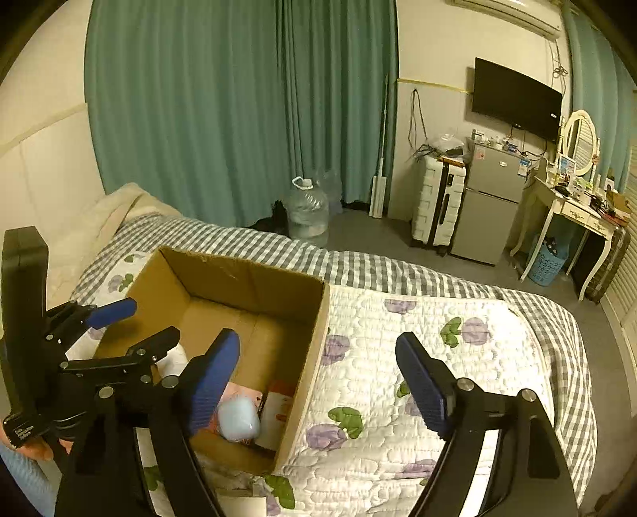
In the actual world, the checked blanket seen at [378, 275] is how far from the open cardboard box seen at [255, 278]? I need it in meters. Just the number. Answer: 0.20
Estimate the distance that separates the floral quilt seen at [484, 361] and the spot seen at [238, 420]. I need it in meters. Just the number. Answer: 0.28
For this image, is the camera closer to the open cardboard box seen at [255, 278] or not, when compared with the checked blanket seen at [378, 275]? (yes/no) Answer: Yes.
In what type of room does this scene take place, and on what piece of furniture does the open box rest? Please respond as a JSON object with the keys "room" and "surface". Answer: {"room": "bedroom", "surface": "bed"}
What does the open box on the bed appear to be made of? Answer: The open box appears to be made of brown cardboard.
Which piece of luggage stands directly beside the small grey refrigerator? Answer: A white suitcase
